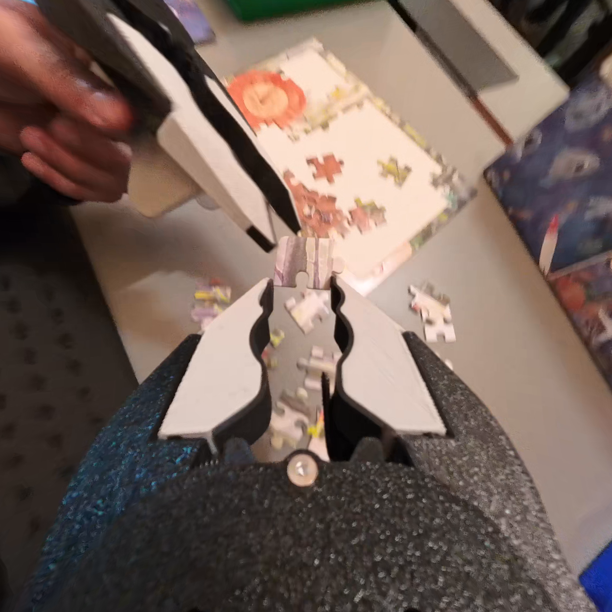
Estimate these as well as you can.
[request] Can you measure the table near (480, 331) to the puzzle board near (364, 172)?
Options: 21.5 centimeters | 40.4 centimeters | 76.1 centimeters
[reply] 21.5 centimeters
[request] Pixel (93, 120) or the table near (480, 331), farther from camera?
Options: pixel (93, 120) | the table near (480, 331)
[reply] the table near (480, 331)
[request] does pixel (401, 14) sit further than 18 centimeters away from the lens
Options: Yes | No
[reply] Yes
